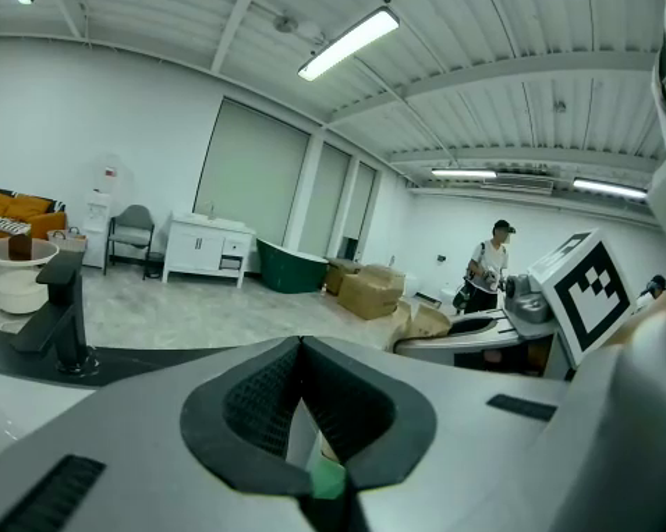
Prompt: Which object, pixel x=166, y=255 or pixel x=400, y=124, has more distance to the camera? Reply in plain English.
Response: pixel x=400, y=124

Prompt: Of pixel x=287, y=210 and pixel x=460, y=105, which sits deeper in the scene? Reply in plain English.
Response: It would be pixel x=287, y=210.

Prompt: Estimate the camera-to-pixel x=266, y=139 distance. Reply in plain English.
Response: 3.02 metres from the camera.

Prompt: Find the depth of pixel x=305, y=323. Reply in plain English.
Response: Looks like 2.48 metres.

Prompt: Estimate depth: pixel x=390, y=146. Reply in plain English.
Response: 4.12 metres or so.

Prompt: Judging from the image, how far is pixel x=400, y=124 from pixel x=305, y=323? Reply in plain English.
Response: That's roughly 3.49 metres.

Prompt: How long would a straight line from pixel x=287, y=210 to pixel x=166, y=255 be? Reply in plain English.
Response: Roughly 2.20 metres in a straight line.

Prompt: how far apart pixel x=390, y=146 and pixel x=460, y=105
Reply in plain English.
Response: That's roughly 2.05 metres.

